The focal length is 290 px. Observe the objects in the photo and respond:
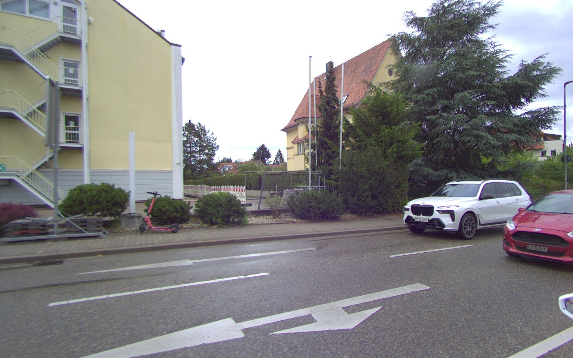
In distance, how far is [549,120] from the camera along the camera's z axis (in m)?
21.2

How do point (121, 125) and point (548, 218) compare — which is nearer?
point (548, 218)

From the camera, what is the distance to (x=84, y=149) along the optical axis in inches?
668

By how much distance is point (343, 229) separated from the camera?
10.0 meters

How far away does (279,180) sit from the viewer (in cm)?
2386

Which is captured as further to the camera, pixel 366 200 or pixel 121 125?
pixel 121 125

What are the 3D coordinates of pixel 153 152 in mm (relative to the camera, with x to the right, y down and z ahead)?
(-9437, -1902, 20537)

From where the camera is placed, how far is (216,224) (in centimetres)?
1019

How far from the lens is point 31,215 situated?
8347 millimetres

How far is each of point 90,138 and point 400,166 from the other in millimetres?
18619

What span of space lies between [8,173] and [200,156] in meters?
42.6

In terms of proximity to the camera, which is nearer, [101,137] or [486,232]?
[486,232]

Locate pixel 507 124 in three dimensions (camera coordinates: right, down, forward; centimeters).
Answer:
(1330, -330, 1787)

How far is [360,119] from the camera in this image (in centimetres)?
1446

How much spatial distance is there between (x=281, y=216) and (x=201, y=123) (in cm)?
5688

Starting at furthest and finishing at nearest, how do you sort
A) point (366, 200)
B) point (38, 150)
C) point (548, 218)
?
1. point (38, 150)
2. point (366, 200)
3. point (548, 218)

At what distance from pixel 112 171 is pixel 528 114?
27273mm

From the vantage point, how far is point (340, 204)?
12.3 meters

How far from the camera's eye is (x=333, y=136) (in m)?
16.5

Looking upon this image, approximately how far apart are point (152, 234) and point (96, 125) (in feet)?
46.6

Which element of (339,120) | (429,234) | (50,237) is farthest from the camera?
(339,120)

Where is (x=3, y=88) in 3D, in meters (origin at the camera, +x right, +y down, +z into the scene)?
(-16.12, -5.04, 16.59)

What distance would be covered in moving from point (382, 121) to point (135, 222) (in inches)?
448
